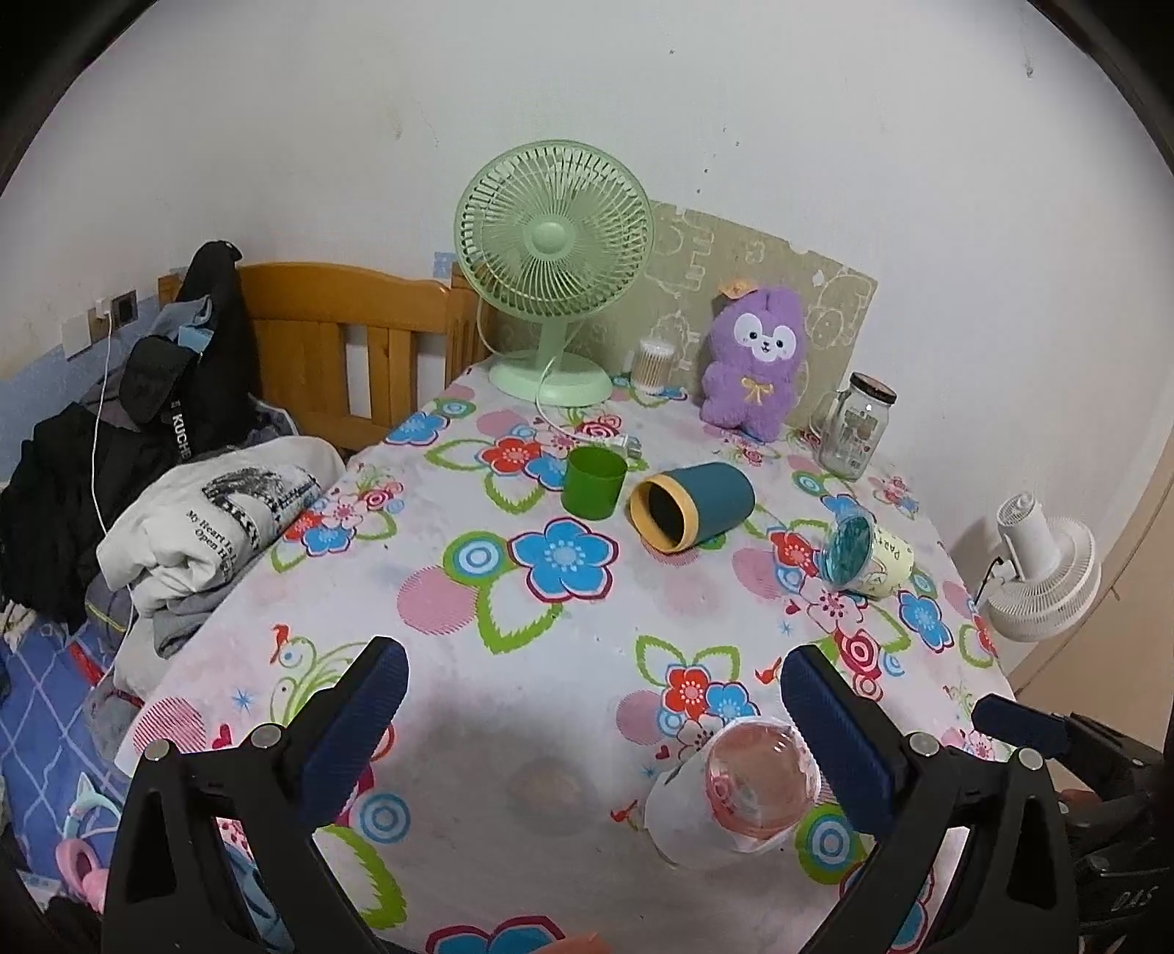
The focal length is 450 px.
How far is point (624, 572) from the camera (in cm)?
35.0
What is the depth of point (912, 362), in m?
0.581
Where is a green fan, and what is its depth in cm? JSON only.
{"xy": [551, 261], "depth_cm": 42.0}
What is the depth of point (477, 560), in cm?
33.3
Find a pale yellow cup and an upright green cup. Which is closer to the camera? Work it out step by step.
Pale yellow cup: at (869, 562), depth ≈ 33.6 cm
Upright green cup: at (593, 483), depth ≈ 37.2 cm
Depths: 33.6 < 37.2
Answer: pale yellow cup
